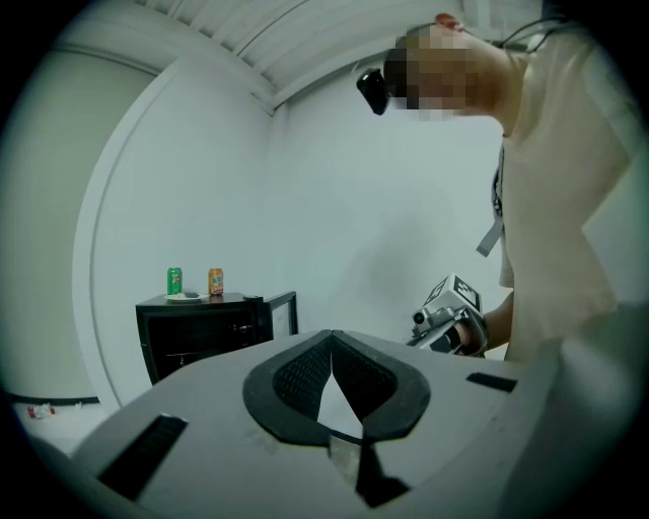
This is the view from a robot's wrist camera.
How far does the camera sit from the spot at pixel (407, 191)? Answer in a sentence. -> Along the camera's viewing axis, the spot at pixel (407, 191) is 60.3 centimeters out.
How far does the camera sit from the fridge near (198, 328)? Answer in a sentence. -> Along the camera's viewing axis, the fridge near (198, 328) is 49.1 centimeters out.
How far does the camera sit from the spot at pixel (403, 264)? Answer in a sentence. -> Along the camera's viewing axis, the spot at pixel (403, 264) is 59.7 centimeters out.
